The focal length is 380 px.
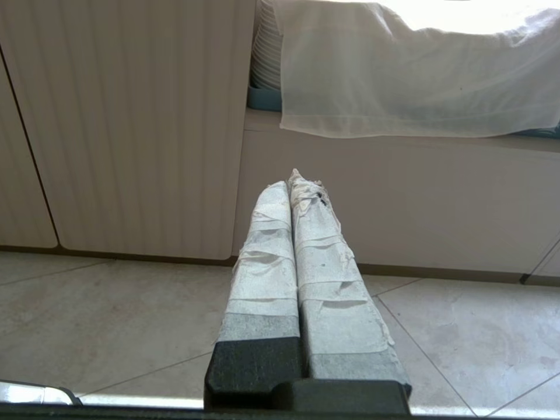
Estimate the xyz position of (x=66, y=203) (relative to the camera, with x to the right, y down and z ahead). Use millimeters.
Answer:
(-482, -14, 816)

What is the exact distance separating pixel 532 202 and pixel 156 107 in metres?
0.89

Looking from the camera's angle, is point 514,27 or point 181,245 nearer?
point 514,27

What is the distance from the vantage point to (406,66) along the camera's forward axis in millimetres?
749

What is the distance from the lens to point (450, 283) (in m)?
1.08

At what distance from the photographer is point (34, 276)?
88.7cm

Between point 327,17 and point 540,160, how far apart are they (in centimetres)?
56.7

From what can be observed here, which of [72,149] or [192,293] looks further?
[192,293]

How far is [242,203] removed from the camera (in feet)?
2.82

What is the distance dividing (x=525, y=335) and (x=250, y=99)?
915 millimetres

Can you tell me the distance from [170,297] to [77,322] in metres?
0.21

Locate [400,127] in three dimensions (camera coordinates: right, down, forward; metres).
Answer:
(0.248, -0.171, 0.791)

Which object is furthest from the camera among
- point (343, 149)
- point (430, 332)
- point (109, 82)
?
point (430, 332)

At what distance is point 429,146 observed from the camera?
807 millimetres

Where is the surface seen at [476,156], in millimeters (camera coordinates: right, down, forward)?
(423, -116, 829)

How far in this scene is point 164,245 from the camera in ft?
3.04

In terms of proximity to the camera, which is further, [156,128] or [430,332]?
[430,332]

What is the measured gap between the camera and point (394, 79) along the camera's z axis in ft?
2.50

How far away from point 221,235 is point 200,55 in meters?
0.43

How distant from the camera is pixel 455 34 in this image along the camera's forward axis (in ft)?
2.38

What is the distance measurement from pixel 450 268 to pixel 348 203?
401 mm

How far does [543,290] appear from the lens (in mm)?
1136

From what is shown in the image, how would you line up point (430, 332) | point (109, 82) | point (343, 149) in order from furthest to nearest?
point (430, 332), point (343, 149), point (109, 82)
